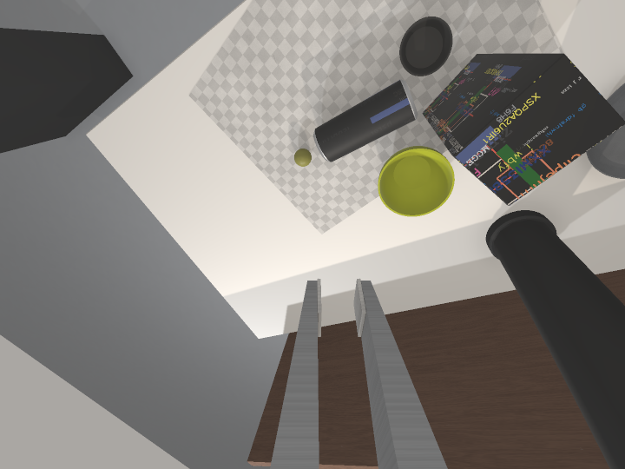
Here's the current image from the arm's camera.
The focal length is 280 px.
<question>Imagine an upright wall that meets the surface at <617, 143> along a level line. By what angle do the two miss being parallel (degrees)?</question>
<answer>90</answer>
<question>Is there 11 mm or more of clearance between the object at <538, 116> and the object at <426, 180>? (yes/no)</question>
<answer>yes</answer>
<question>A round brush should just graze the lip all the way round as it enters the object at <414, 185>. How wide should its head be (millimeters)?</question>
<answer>96</answer>
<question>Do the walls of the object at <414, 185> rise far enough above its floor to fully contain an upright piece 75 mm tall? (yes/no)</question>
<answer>no</answer>
